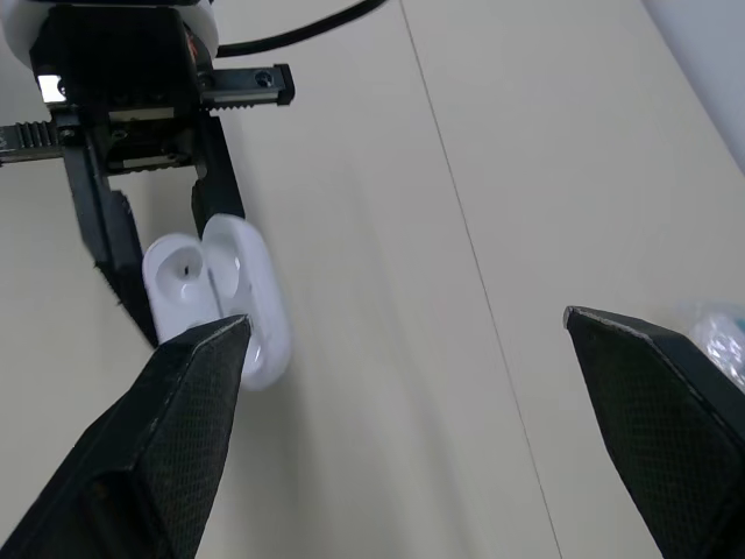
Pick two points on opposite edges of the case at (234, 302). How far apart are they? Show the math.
Physical size ≈ 3.6 cm
Edge pixels: (156, 327), (280, 289)
Apparent size = √((280 - 156)² + (327 - 289)²) = 130 px
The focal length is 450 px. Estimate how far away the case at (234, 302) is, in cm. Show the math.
Distance = focal length × physical size / apparent size = 450 × 3.6 / 130 = 12.5 cm
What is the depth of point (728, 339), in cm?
36.0
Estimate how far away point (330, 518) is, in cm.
22.3
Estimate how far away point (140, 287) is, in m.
0.135
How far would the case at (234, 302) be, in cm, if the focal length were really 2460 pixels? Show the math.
Distance = focal length × physical size / apparent size = 2460 × 3.6 / 130 = 68.1 cm
